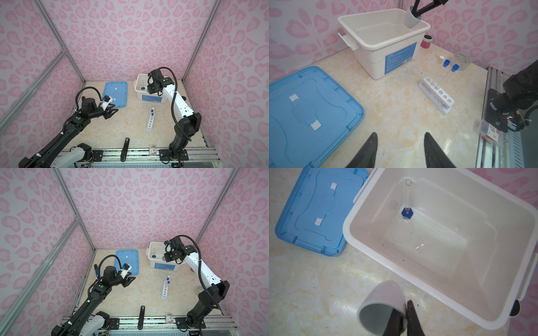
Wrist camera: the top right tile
What's the forward offset of the white holed rack located at (442, 99) from the fingertips along the tool axis? A rough figure will do. Answer in a sentence.
Answer: In the gripper's forward direction, the gap from the tips to the white holed rack located at (442, 99) measures 22 cm.
Tell me whether the white holed rack located at (442, 99) is left or right of the end effector. Answer in a sentence.
Answer: Aligning the TCP with the white holed rack located at (442, 99) requires a shift to the right.
